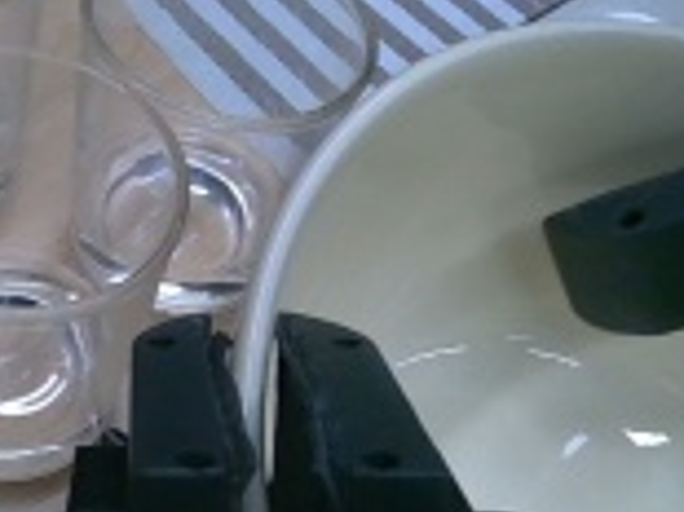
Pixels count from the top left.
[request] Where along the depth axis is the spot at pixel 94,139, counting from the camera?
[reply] 24 cm
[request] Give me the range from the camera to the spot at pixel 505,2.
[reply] 43 cm
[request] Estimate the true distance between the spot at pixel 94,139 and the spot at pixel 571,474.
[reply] 14 cm
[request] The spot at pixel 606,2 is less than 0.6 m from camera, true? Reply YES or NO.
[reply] YES
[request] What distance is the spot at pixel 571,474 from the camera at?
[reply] 17 cm
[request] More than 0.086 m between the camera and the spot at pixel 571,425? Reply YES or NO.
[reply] YES
